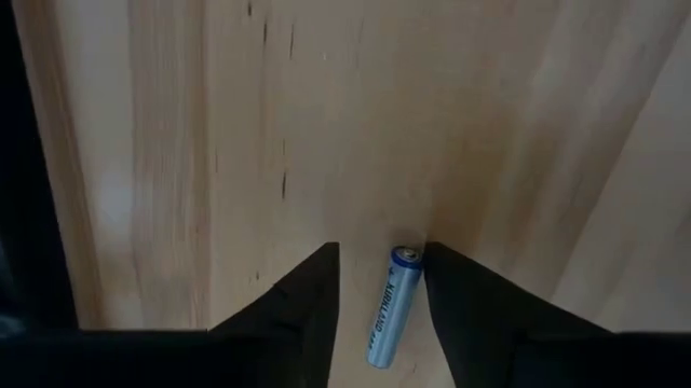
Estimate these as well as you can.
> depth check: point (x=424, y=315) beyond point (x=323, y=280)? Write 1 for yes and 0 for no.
1
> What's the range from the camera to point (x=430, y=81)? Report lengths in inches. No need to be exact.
The camera is 3 in from point (x=430, y=81).
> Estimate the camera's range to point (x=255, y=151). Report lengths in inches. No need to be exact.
Depth: 4 in.
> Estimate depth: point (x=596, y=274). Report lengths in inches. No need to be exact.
Maybe 3 in.
